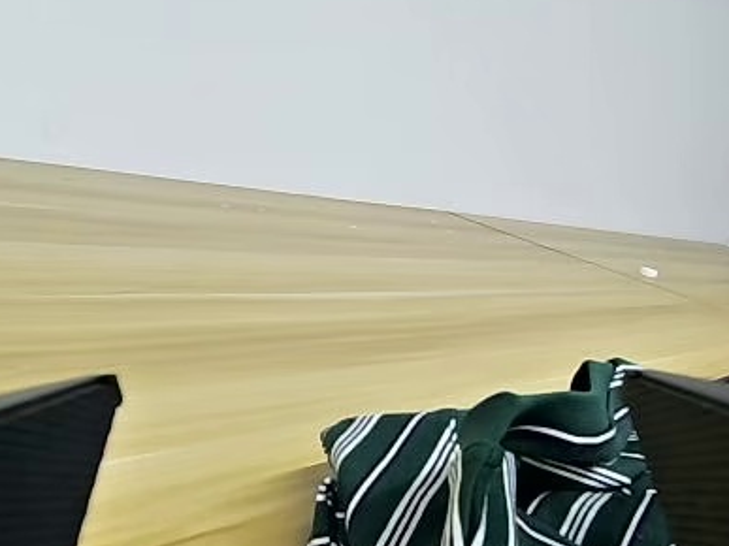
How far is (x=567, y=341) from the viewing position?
0.542 meters

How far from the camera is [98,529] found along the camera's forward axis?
202 mm

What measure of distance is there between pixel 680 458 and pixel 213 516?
0.635ft

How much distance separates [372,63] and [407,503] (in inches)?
32.18

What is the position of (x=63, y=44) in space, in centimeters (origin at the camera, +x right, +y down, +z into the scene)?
(-34.4, -25.7, 67.8)

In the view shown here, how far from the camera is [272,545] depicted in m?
0.217

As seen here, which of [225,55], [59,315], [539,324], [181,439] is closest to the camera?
[181,439]

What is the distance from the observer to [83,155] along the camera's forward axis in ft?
2.390

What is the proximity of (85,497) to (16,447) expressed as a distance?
0.070ft

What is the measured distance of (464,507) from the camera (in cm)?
16.2

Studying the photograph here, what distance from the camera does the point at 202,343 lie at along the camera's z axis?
36.2cm

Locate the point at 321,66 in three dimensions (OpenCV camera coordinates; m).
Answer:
(-0.064, -0.288, 0.867)

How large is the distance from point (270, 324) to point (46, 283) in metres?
0.159

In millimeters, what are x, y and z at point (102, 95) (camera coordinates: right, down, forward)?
(-320, -214, 719)

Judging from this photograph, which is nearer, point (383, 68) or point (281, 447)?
point (281, 447)

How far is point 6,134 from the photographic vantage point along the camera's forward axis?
670 mm

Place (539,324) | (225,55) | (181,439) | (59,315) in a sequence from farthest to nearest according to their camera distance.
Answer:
(225,55)
(539,324)
(59,315)
(181,439)

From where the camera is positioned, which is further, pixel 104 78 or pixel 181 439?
pixel 104 78

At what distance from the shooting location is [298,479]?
0.259m

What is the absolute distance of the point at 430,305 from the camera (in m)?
0.552

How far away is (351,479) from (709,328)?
63.7 centimetres

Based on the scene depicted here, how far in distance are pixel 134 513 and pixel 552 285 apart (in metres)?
0.629

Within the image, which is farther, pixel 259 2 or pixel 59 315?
pixel 259 2
